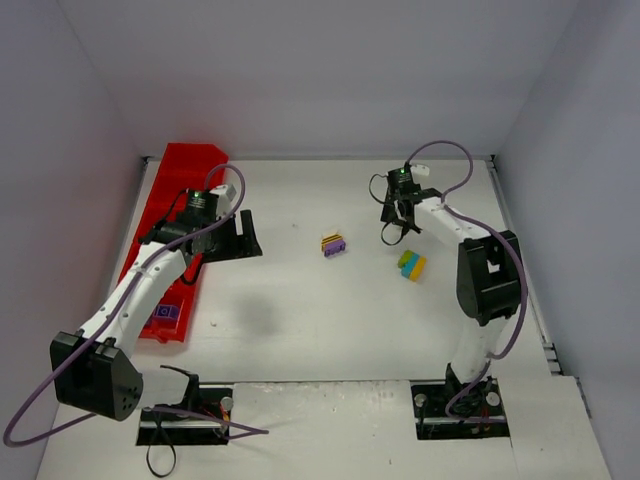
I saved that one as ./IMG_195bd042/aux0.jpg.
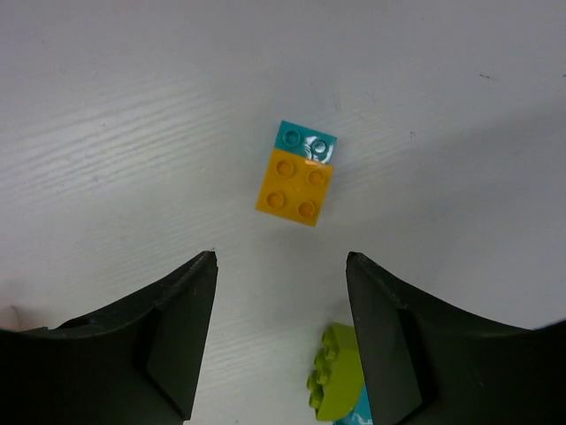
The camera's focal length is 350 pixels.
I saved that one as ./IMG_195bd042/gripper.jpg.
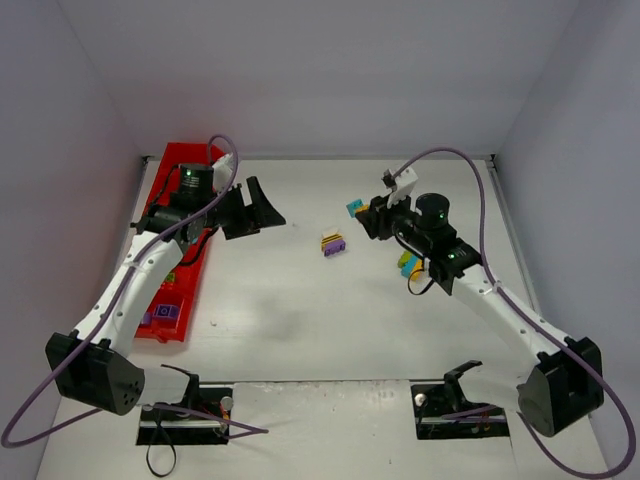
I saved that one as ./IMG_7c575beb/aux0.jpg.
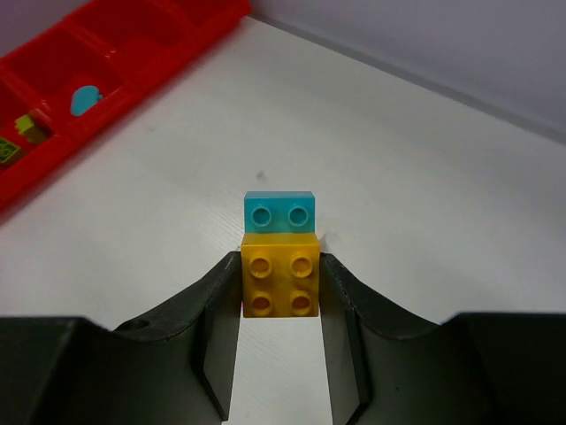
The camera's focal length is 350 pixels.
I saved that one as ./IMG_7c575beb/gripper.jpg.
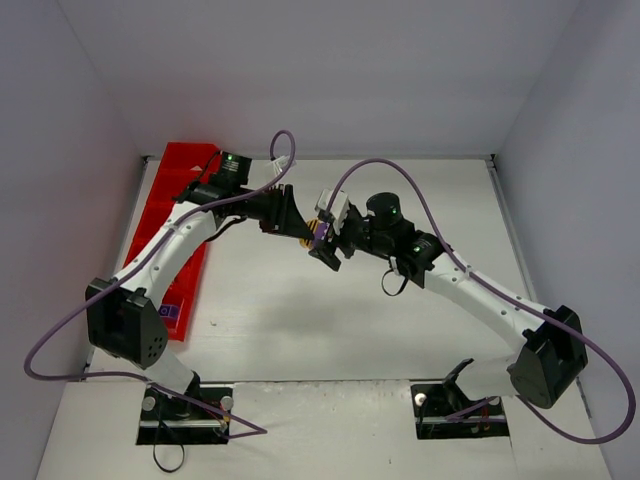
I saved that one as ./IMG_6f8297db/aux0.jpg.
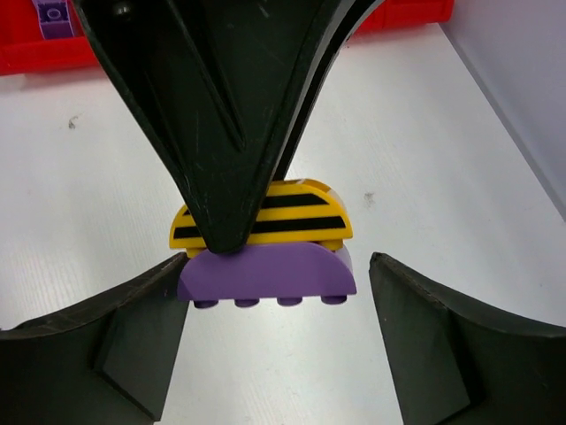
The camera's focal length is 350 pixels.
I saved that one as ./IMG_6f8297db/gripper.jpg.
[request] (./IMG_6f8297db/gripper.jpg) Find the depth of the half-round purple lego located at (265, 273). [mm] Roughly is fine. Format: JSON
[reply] {"result_mm": 118}
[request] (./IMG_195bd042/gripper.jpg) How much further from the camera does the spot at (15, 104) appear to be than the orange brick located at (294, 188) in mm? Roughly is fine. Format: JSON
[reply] {"result_mm": 26}
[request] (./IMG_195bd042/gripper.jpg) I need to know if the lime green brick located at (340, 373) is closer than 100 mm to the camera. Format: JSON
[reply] {"result": false}
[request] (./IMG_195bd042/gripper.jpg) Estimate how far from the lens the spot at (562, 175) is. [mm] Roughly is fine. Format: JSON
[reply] {"result_mm": 211}
